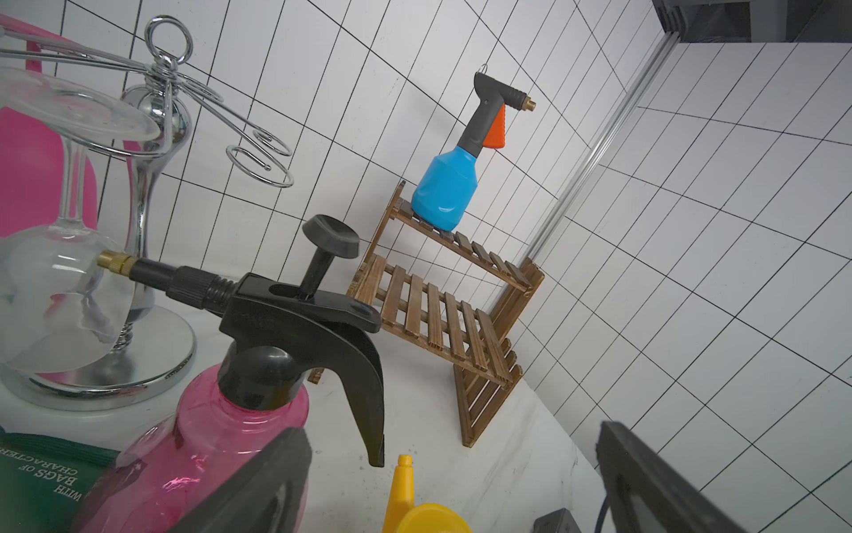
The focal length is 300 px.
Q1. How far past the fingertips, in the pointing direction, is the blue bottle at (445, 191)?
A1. About 42.6 centimeters

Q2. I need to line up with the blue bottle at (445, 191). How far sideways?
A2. 1.2 centimeters right

